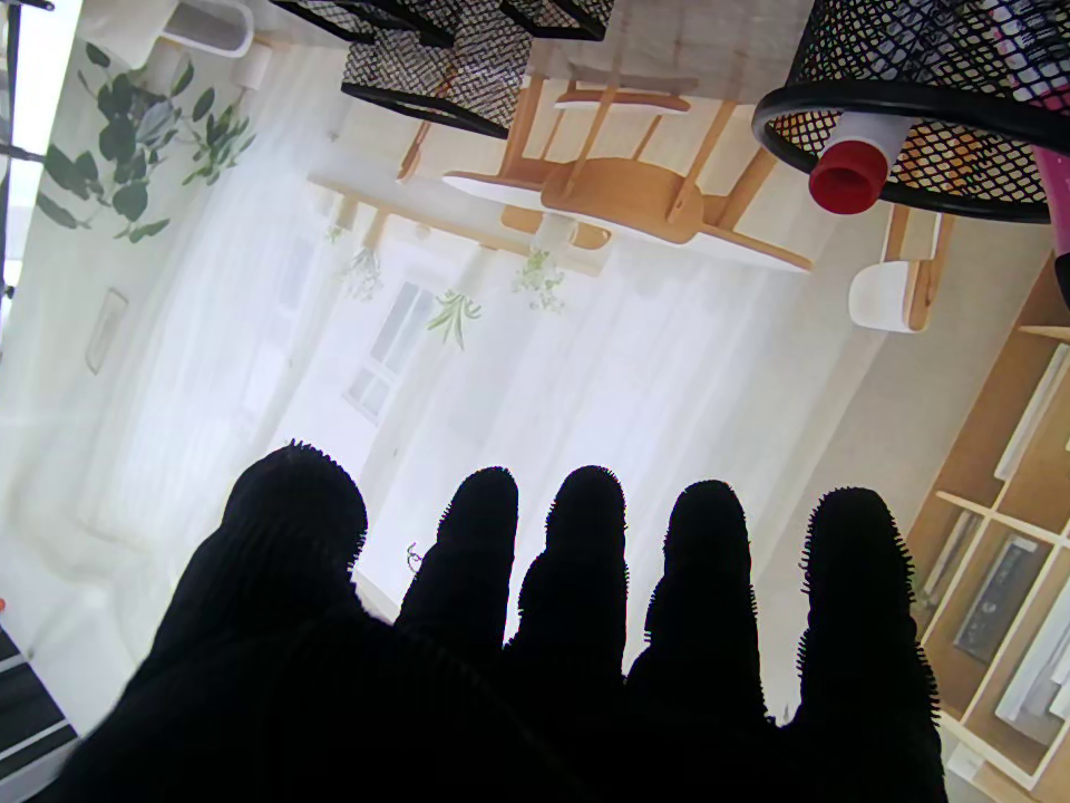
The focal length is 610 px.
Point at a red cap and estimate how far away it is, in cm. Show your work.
Pixel: (850, 171)
Endpoints: (818, 162), (879, 192)
Span in the image = sqrt((879 - 818)^2 + (192 - 162)^2) = 68 px
Actual span ≈ 1.4 cm
Depth = focal length * actual span / span in the image = 610 * 1.4 / 68 = 12.6 cm
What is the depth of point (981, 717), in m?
0.35
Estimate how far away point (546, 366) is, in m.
0.53
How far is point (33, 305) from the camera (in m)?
1.18
